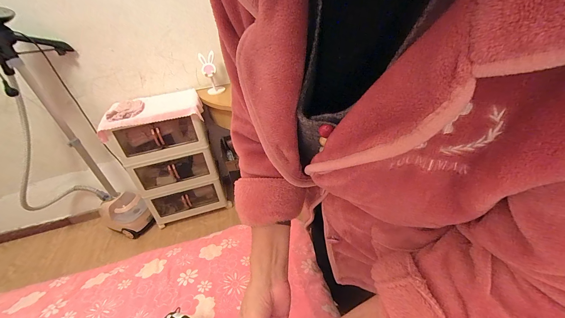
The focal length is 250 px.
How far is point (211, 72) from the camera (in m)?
1.22
